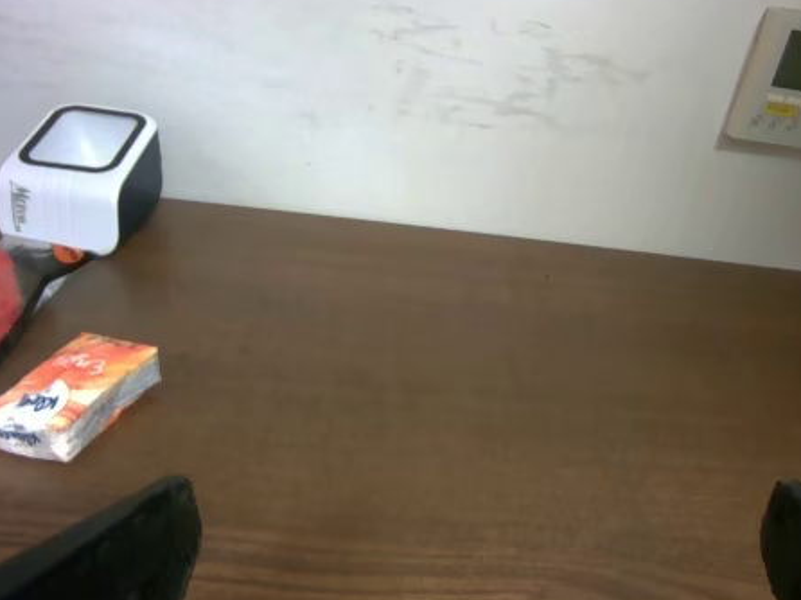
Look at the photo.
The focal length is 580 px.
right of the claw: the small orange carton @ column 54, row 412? No.
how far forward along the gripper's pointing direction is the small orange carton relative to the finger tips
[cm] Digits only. 16.2
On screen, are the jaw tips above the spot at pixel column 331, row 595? Yes.
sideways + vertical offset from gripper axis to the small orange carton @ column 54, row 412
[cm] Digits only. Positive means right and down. [-21.0, 10.0]
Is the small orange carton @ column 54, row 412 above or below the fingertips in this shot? Above.
